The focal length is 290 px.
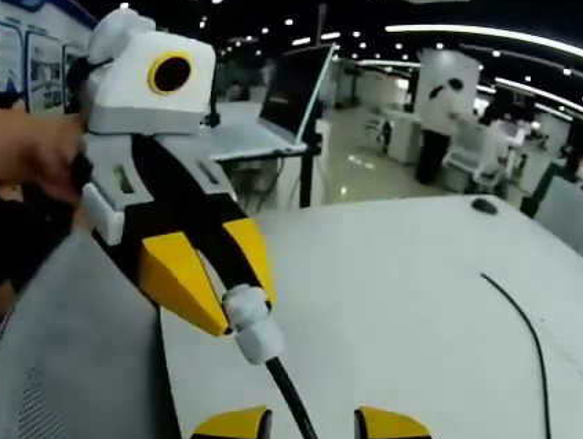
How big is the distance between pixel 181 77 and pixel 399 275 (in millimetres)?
453

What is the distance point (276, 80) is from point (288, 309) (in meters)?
0.68

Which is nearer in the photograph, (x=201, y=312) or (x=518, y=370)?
(x=201, y=312)

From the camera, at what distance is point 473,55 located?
170.08 inches

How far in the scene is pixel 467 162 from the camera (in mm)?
2547

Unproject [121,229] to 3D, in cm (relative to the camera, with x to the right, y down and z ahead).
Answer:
(-7.3, 0.2, 11.0)

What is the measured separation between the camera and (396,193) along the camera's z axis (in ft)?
9.79

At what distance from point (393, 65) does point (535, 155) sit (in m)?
3.25

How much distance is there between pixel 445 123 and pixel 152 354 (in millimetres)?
3470

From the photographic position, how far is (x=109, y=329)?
0.873 feet

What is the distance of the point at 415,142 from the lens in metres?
3.78

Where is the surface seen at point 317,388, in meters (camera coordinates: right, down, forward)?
(0.028, 0.184, 0.280)

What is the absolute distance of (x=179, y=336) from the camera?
33.4 centimetres

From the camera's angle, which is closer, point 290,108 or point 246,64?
point 290,108

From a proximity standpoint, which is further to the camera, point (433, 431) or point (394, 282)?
point (394, 282)

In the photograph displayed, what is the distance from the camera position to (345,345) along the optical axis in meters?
0.34

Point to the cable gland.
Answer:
(254, 320)

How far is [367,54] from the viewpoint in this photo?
17.410 feet
